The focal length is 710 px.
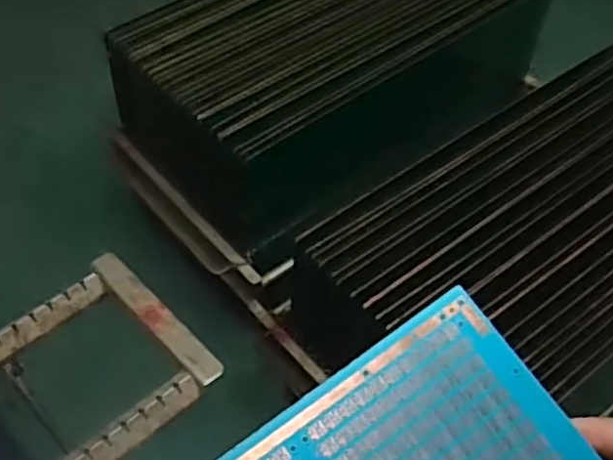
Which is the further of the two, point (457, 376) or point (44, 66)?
point (44, 66)

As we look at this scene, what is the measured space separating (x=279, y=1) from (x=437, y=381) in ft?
2.97

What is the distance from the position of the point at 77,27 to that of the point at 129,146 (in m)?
0.84

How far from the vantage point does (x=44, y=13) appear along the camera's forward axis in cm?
175.2

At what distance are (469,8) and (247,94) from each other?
370 mm

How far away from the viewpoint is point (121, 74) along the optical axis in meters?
1.03

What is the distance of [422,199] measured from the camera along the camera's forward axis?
82.6 centimetres

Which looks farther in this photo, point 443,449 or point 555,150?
point 555,150

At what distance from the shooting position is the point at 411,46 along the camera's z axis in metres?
1.03

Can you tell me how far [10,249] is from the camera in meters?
1.45

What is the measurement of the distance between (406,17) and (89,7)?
106.6cm

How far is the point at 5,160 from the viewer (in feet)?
4.79

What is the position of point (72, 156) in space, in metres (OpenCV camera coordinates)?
(-0.494, -0.152, 1.475)

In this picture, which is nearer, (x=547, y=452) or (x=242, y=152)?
(x=547, y=452)

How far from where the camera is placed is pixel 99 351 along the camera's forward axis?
1122 millimetres

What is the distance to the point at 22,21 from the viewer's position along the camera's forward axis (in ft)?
5.60

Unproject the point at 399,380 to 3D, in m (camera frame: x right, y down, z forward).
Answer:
(0.036, 0.059, 0.273)

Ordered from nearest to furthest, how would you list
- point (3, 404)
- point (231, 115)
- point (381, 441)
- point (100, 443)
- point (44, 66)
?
point (381, 441), point (100, 443), point (3, 404), point (231, 115), point (44, 66)

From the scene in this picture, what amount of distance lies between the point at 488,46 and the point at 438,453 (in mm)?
993

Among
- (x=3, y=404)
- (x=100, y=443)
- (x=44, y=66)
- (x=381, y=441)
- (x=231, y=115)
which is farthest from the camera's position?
(x=44, y=66)

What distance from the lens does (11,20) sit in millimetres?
1684

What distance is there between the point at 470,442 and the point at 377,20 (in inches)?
34.64

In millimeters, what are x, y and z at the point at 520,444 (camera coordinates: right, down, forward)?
(81, 82, 267)
